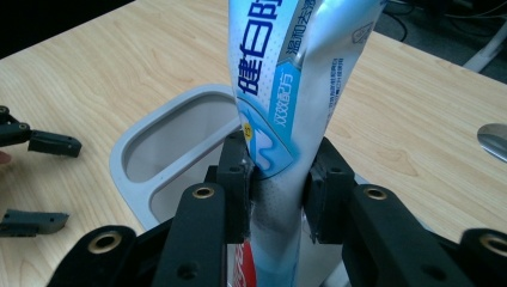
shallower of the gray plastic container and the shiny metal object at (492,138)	gray plastic container
